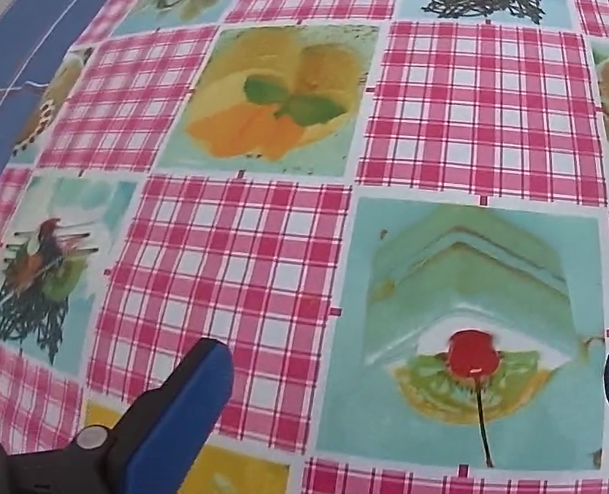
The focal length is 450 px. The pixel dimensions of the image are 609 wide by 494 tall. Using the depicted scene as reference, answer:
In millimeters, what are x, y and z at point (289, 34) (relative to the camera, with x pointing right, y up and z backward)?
(-15, 136, -270)

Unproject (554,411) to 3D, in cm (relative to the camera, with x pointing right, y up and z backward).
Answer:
(9.3, -6.7, -14.7)

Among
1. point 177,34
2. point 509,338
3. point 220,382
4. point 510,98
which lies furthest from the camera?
point 177,34

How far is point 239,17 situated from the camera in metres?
0.292

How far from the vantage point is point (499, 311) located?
170 mm

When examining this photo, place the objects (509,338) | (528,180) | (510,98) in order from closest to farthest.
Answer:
(509,338) → (528,180) → (510,98)

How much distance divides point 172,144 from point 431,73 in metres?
0.156

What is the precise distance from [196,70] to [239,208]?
11.9 cm

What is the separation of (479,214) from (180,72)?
217mm

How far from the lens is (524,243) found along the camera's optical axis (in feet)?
0.585

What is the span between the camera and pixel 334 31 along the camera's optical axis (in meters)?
0.261

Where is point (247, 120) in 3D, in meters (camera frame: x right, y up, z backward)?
(-0.034, 0.070, -0.248)

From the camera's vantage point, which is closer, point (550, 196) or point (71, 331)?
point (550, 196)

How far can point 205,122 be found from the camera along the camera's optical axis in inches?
10.07

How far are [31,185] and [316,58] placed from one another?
0.221 meters

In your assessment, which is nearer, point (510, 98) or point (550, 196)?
point (550, 196)

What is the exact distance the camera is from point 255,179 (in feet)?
0.750

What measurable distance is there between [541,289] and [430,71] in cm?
13.5

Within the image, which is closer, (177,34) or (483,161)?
(483,161)

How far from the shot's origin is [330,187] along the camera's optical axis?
21.5 cm

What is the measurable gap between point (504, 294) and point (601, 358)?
5.0 centimetres

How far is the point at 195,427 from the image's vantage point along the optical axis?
94 mm

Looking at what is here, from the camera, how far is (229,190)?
230 millimetres
